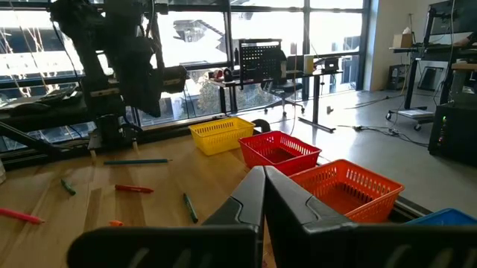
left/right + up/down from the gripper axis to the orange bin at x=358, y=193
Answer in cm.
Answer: right 17.5 centimetres and down 16.9 centimetres
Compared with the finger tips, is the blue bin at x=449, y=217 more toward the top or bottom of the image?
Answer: bottom
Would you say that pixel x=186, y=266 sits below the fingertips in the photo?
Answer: yes
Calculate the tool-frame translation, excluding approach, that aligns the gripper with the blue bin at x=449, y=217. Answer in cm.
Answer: right 25.0 centimetres and down 14.9 centimetres
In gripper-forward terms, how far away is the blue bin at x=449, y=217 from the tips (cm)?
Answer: 15.2 centimetres
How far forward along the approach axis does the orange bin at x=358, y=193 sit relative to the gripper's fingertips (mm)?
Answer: 235 millimetres
